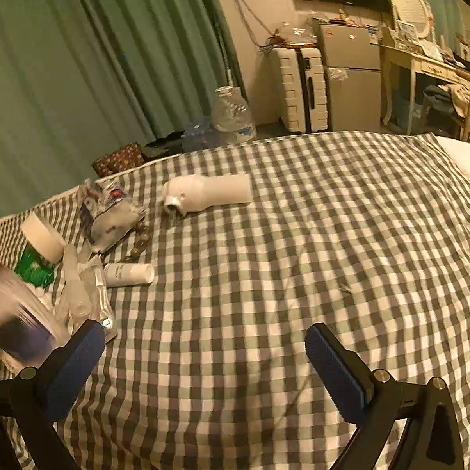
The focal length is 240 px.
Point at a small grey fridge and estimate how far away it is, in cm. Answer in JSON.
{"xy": [351, 75], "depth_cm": 92.8}
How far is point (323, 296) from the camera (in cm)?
17.7
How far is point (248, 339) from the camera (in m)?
0.177
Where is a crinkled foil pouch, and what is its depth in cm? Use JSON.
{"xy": [107, 216], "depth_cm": 26.1}
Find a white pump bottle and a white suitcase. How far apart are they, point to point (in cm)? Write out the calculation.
White pump bottle: pixel (207, 194), depth ≈ 25.4 cm
White suitcase: pixel (302, 89), depth ≈ 108.9 cm
Difference across the image ≈ 105.8 cm
Depth difference = 108.9 − 25.4 = 83.5 cm
Straight-line distance = √(difference across the image² + depth difference²) = √(105.8² + 83.5²) = 134.8 cm
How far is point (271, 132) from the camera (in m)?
1.518
